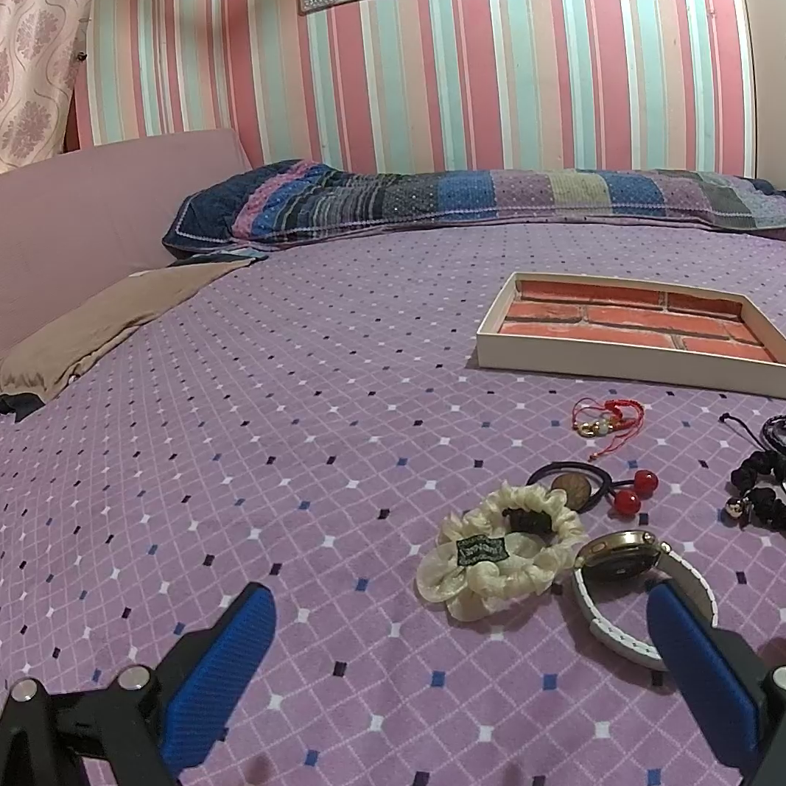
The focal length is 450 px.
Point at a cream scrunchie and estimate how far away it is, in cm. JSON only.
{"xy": [479, 566], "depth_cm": 21.1}
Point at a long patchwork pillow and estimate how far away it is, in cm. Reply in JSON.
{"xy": [295, 200], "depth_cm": 125.6}
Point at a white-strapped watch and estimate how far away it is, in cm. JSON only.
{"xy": [619, 556], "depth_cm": 20.6}
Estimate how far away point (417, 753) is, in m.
0.167
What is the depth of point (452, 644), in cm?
20.7
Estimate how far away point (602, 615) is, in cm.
20.7
